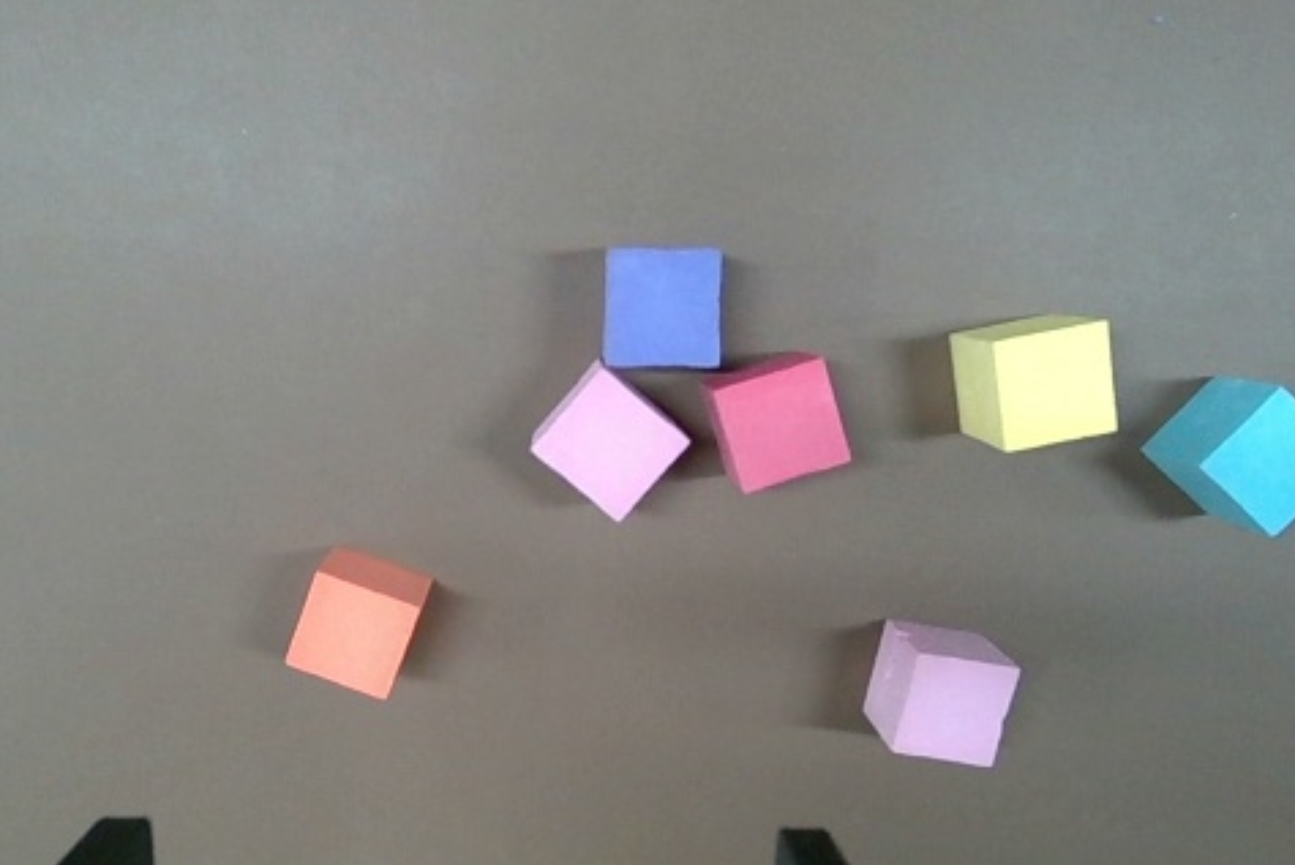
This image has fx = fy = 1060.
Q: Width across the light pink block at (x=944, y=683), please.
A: about 3.0 inches
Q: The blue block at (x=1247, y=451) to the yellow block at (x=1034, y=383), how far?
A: about 4.8 inches
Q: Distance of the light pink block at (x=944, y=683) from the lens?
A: about 23.4 inches
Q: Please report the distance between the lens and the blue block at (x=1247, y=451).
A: about 22.0 inches
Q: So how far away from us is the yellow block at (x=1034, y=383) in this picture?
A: about 21.9 inches
